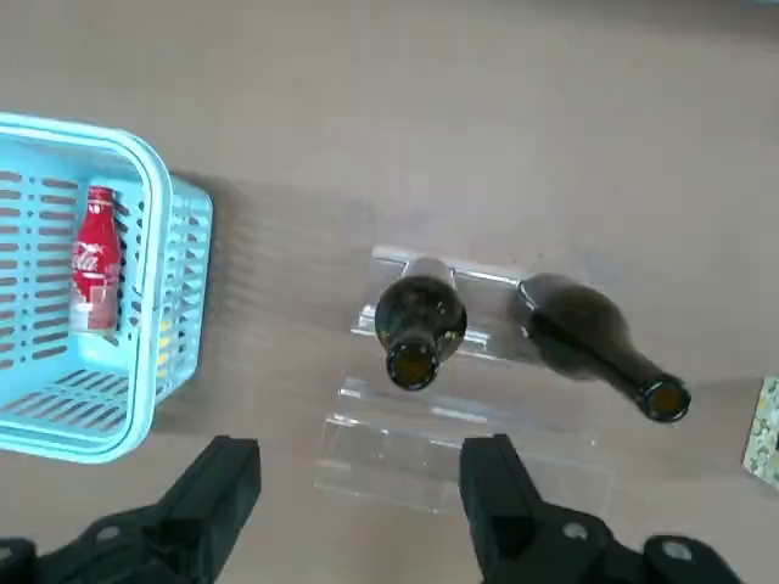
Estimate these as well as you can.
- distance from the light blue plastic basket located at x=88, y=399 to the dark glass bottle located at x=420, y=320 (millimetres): 448
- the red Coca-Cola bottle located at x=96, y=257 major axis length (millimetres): 178
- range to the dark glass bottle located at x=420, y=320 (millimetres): 323
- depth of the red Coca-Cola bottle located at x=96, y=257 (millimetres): 570
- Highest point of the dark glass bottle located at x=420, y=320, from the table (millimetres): 348
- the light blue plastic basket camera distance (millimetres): 545
